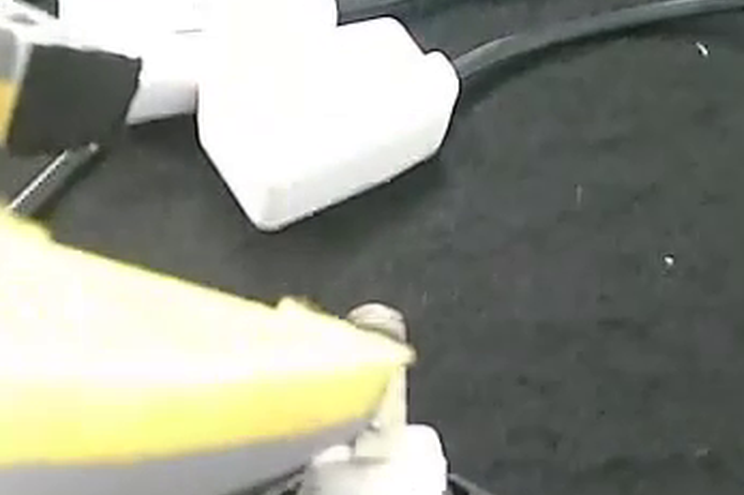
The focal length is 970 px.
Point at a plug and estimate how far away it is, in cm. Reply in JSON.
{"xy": [303, 129], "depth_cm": 19.2}
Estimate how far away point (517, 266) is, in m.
0.212
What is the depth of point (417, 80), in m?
0.203
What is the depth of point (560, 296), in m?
0.211
